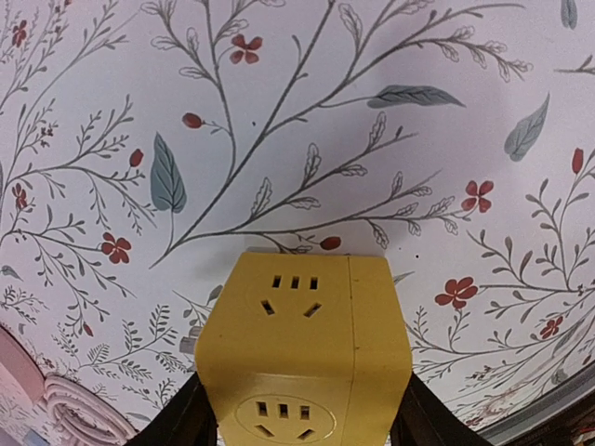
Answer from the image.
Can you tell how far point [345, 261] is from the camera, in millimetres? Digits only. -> 120
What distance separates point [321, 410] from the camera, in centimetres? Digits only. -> 7.8
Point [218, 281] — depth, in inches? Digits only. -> 5.4
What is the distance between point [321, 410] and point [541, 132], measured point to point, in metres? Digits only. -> 0.128
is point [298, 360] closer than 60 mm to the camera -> No.
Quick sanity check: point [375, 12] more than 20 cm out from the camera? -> No.
